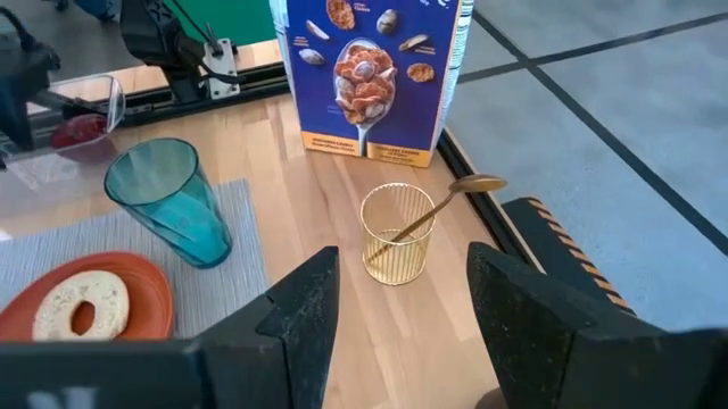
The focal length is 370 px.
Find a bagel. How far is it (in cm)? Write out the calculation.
Pixel: (97, 288)
Edge pixels: (40, 305), (129, 305)
Apparent span = 129 - 40 = 89 px
True span ≈ 9.7 cm
Distance = focal length · true span / apparent span = 370 · 9.7 / 89 = 40.3 cm
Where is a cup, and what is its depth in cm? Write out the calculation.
Pixel: (155, 181)
Edge pixels: (126, 152), (230, 237)
Apparent span = √((230 - 126)² + (237 - 152)²) = 134 px
True span ≈ 15.0 cm
Distance = focal length · true span / apparent span = 370 · 15.0 / 134 = 41.4 cm
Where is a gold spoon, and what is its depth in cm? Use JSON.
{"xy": [476, 183], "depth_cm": 33.8}
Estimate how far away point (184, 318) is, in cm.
42.9
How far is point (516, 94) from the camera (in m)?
2.00
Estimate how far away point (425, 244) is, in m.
0.42
